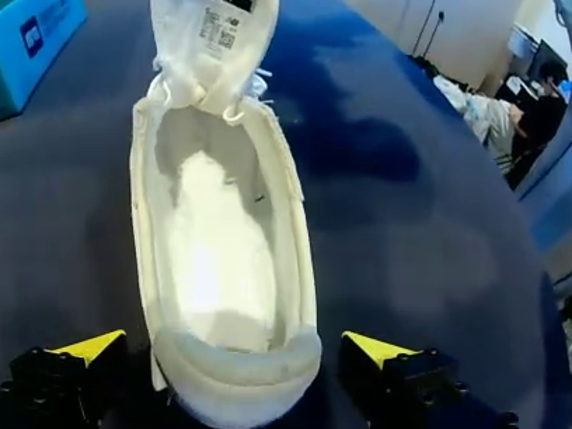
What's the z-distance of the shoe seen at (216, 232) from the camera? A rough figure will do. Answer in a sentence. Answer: In camera coordinates, the shoe seen at (216, 232) has a depth of 8 in.
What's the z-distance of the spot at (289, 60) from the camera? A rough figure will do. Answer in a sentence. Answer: In camera coordinates, the spot at (289, 60) has a depth of 15 in.
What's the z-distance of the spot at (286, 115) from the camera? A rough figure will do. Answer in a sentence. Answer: In camera coordinates, the spot at (286, 115) has a depth of 12 in.
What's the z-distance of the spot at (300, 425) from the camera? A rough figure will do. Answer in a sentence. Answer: In camera coordinates, the spot at (300, 425) has a depth of 6 in.
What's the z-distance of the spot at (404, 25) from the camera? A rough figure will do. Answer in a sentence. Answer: In camera coordinates, the spot at (404, 25) has a depth of 72 in.
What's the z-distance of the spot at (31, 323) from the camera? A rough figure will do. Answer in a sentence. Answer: In camera coordinates, the spot at (31, 323) has a depth of 6 in.
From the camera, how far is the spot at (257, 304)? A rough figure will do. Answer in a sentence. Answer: Relative to the camera, the spot at (257, 304) sits at a depth of 7 in.
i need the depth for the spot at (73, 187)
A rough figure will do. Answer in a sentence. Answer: The photo places the spot at (73, 187) at a depth of 8 in.
